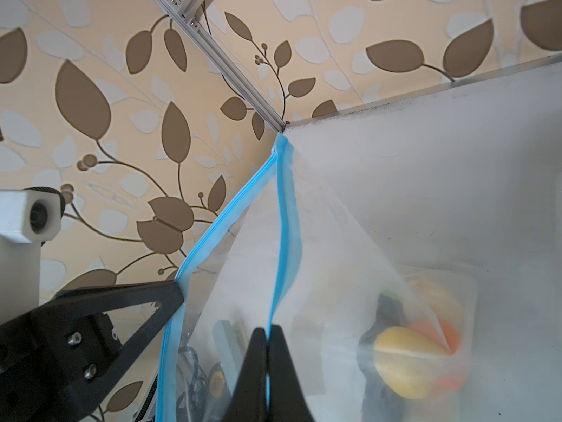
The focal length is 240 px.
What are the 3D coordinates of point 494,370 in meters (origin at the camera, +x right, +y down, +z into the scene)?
(0.240, 0.169, 0.285)

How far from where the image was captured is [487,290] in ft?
1.045

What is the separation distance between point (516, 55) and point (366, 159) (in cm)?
28.5

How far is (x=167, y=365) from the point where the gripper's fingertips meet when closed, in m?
0.116

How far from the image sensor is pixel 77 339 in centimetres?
14.0

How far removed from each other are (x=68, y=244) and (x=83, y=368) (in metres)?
0.521

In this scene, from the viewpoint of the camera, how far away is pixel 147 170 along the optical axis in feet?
1.991

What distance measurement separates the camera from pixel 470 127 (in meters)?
0.424

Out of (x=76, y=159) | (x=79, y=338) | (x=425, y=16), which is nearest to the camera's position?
(x=79, y=338)

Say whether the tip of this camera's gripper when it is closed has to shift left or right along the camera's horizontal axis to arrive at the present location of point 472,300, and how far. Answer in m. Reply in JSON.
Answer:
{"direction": "right", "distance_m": 0.253}

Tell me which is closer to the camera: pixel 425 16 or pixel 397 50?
pixel 425 16

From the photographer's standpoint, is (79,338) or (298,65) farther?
(298,65)

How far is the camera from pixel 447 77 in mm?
503

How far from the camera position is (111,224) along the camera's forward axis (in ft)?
1.844

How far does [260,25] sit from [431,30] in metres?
0.365

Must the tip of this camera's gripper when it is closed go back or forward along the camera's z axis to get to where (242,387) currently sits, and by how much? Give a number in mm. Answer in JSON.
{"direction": "back", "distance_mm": 30}

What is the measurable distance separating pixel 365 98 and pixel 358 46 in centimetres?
13.9

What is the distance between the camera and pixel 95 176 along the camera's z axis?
53.1cm

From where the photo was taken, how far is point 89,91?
1.666 ft

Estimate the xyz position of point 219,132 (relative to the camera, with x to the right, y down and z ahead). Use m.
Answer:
(-0.198, -0.237, 0.738)

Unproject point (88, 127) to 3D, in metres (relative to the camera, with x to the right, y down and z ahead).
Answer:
(-0.445, -0.181, 0.513)

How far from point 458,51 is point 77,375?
66.6 cm

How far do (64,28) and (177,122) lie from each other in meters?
0.280

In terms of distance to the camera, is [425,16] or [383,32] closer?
[425,16]

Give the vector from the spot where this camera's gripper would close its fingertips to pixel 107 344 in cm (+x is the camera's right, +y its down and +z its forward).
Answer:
(-11.5, 3.9, 6.5)

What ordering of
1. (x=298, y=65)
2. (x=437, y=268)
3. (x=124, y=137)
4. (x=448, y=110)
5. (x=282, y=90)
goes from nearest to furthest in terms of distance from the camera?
(x=437, y=268), (x=448, y=110), (x=124, y=137), (x=298, y=65), (x=282, y=90)

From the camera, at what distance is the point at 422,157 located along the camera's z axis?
0.456 m
